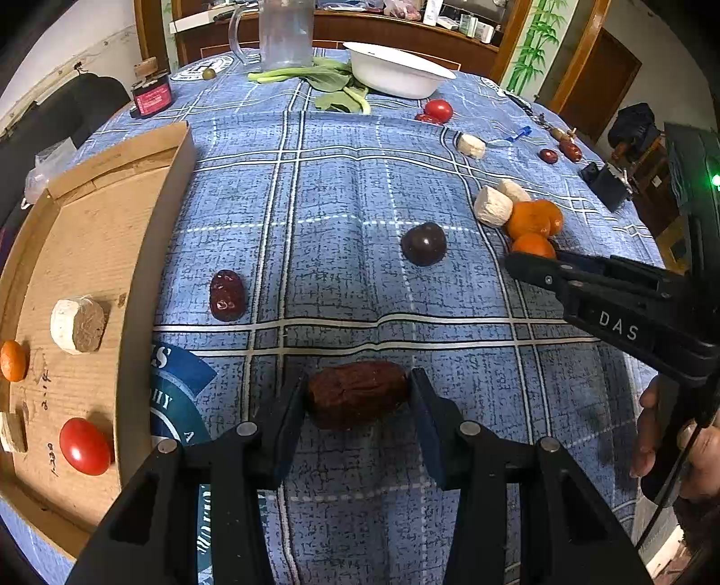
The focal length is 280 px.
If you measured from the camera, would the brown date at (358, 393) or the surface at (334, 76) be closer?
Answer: brown date at (358, 393)
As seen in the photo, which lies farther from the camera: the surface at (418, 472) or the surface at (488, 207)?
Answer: surface at (488, 207)
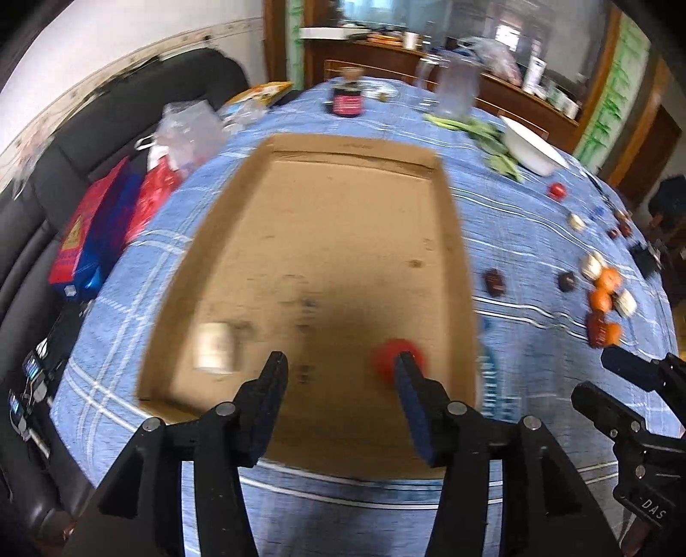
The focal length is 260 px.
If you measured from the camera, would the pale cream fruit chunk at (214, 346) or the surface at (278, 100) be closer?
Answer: pale cream fruit chunk at (214, 346)
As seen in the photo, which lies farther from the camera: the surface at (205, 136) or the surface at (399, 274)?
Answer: surface at (205, 136)
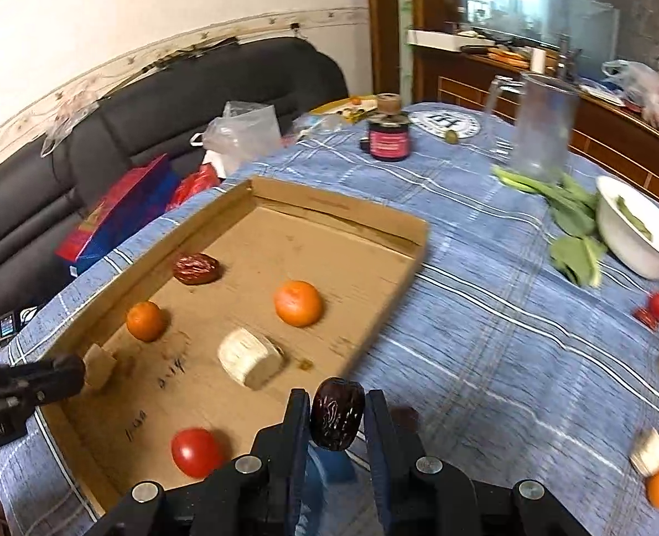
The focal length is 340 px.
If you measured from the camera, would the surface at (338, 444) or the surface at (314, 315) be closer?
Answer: surface at (338, 444)
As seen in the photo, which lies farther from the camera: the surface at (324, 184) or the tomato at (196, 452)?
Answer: surface at (324, 184)
